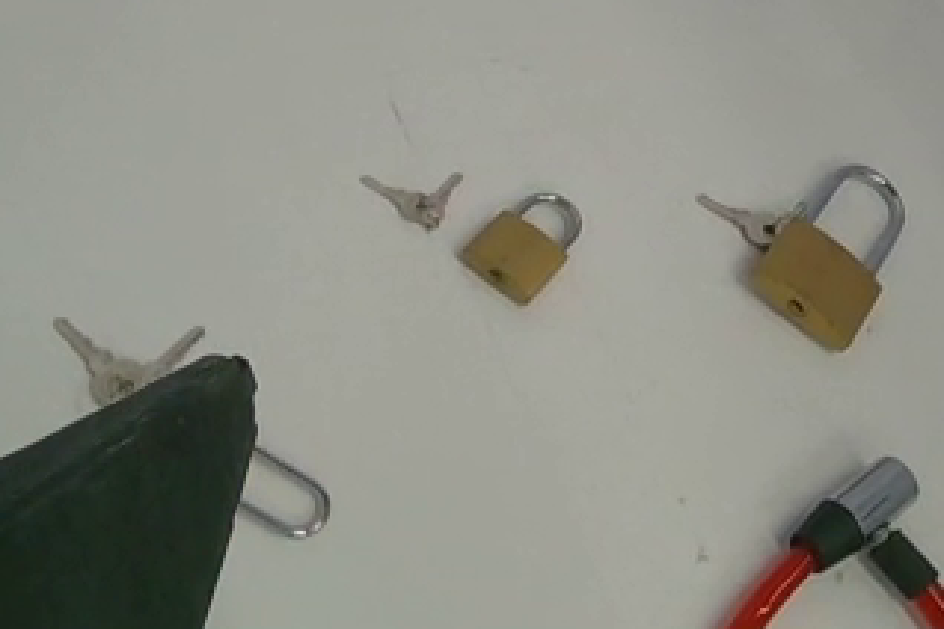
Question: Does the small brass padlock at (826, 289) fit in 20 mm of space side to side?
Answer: No

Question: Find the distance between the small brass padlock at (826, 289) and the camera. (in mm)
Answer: 544 mm

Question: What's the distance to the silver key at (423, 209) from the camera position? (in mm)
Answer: 516 mm

